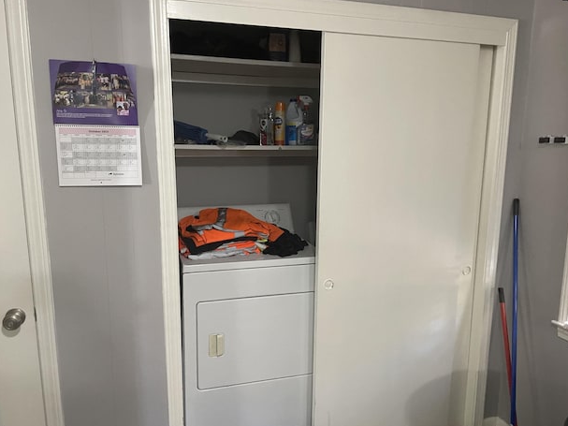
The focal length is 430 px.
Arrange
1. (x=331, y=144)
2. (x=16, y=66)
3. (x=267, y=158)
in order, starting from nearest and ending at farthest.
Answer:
(x=16, y=66) < (x=331, y=144) < (x=267, y=158)

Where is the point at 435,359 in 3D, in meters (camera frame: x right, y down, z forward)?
(0.76, 0.73, 2.15)

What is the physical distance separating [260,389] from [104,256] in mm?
1012

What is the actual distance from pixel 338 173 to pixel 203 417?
4.25 feet

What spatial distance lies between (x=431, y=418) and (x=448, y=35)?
73.6 inches

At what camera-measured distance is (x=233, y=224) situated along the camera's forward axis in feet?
7.29

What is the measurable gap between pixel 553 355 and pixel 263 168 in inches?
69.4

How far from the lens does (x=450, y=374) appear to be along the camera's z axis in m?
2.21

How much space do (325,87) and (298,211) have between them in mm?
1093

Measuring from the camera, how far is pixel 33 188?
146 centimetres

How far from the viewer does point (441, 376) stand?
2182 mm

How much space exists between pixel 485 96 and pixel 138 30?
1564 millimetres

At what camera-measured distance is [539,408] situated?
2.06 meters

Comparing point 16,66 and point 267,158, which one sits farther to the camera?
point 267,158

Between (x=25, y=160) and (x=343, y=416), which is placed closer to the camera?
(x=25, y=160)

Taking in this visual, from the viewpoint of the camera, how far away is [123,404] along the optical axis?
1.70 meters

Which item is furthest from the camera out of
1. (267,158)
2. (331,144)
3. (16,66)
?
(267,158)

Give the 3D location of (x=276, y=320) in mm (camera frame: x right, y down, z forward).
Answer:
(-36, 513, 2036)

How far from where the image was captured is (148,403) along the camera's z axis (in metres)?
1.74

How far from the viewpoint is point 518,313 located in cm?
217

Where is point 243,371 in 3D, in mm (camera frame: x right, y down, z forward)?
(-192, 754, 2036)

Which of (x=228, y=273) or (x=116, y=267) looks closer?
(x=116, y=267)

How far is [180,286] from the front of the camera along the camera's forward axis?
1895 millimetres
